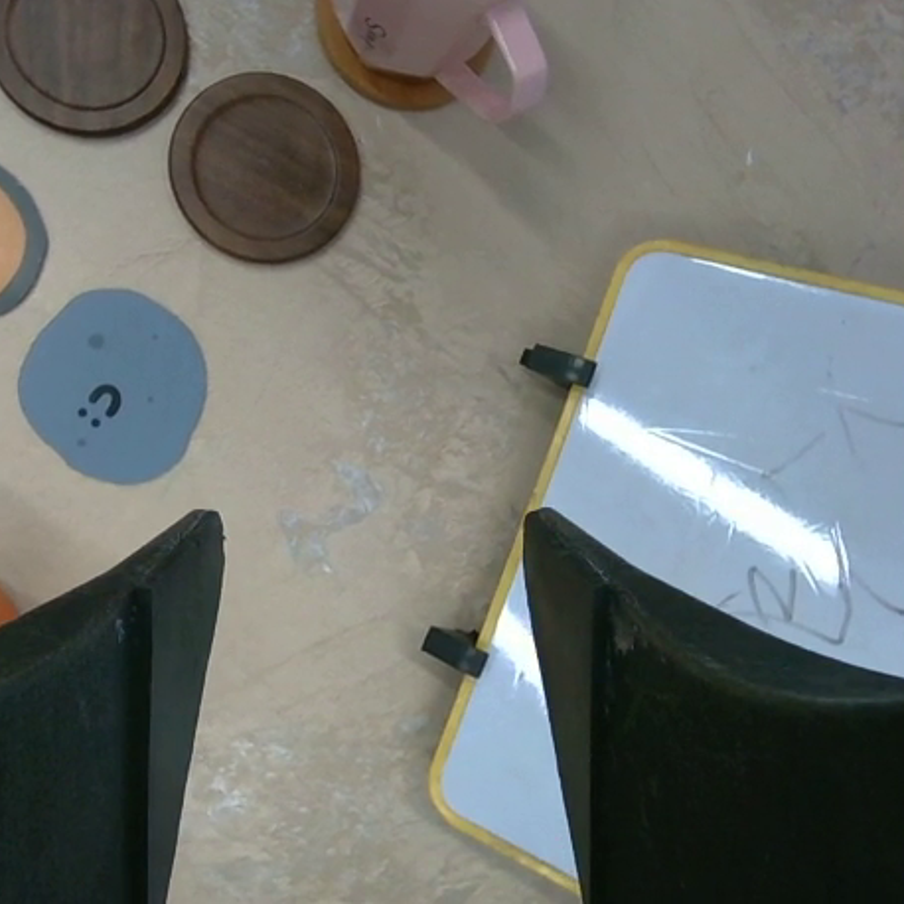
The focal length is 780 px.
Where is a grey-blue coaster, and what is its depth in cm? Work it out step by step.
Pixel: (113, 379)
Opposite edges: (52, 320), (184, 453)
Span in pixels = sqrt((184 - 52)^2 + (453 - 320)^2) = 187 px
Physical span ≈ 8.6 cm
Depth = focal length * physical span / span in pixels = 780 * 8.6 / 187 = 35.9 cm
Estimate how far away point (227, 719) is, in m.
0.379
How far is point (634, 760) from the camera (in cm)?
8.7
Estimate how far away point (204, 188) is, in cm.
36.4
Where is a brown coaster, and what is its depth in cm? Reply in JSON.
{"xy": [85, 44], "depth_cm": 35.1}
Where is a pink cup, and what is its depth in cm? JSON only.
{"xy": [415, 14], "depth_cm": 29.3}
